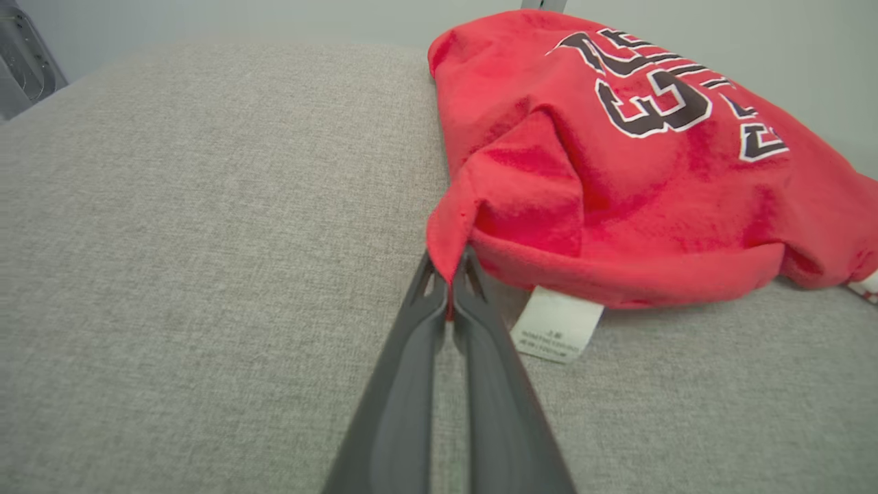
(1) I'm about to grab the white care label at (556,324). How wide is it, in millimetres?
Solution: 26 millimetres.
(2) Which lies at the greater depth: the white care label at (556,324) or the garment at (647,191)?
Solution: The garment.
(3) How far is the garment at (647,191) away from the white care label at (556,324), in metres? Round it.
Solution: 0.10 metres.
